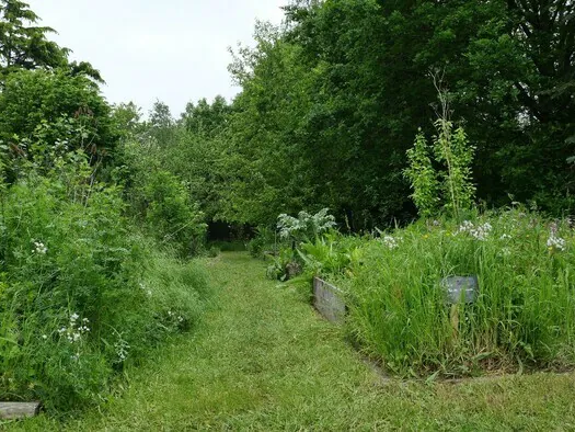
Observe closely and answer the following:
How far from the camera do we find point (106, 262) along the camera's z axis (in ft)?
13.0

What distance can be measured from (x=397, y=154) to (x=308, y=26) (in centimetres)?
559

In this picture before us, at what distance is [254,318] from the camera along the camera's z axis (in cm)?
583

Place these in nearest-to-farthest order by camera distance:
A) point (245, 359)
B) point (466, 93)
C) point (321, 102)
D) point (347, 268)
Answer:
point (245, 359) < point (347, 268) < point (466, 93) < point (321, 102)

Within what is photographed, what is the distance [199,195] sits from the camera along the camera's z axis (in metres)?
25.8

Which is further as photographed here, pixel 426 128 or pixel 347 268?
pixel 426 128

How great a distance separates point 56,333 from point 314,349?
2.07 meters

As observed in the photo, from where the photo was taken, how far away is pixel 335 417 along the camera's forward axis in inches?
108

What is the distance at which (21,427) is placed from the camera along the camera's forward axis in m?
2.65

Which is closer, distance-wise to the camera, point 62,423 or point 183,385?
point 62,423

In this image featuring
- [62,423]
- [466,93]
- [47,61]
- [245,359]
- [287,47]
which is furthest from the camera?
[47,61]

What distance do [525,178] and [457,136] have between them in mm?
3129

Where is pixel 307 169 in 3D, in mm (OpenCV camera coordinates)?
(580, -1385, 14657)

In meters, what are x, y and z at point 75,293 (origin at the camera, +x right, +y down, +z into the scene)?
(-1.52, 0.55, 3.45)

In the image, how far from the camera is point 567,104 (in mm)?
10698

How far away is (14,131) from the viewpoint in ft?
37.4

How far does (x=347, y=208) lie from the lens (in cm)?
1509

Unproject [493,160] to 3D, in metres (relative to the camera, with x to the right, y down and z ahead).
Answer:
(4.43, -1.19, 10.77)

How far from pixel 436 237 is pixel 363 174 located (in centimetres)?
852

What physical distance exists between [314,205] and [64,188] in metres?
11.1

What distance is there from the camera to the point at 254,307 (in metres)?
6.64

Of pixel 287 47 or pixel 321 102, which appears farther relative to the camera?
pixel 287 47

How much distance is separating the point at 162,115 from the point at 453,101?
4204cm
